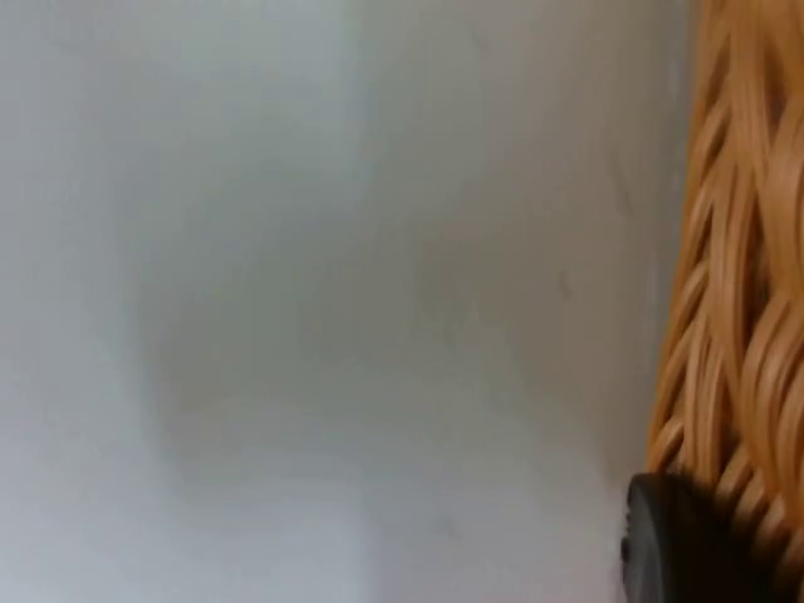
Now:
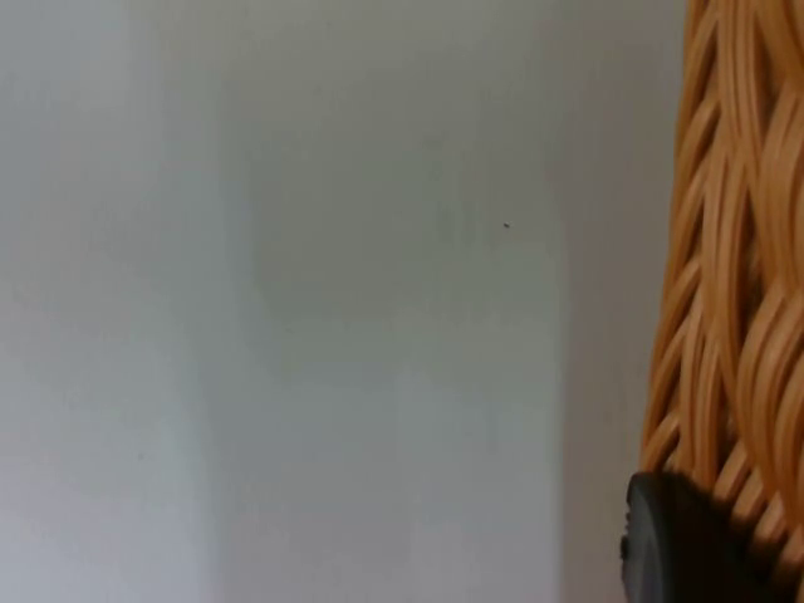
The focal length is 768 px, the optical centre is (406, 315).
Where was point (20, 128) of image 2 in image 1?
out of view
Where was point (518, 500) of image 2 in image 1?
out of view
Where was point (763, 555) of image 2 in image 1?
on the gripper
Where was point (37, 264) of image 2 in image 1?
out of view
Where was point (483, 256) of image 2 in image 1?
out of view
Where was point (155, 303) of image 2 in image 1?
out of view
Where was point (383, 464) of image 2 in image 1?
out of view
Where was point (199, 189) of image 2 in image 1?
out of view
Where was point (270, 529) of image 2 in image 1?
out of view
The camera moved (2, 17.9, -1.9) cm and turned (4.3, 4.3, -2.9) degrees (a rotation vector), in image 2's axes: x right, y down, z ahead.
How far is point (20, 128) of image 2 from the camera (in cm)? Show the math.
Match in image 1: out of view, so can't triangulate
Estimated depth ≈ 15.4 cm
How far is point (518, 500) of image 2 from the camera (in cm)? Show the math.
Match in image 1: out of view, so can't triangulate
Estimated depth ≈ 21.2 cm
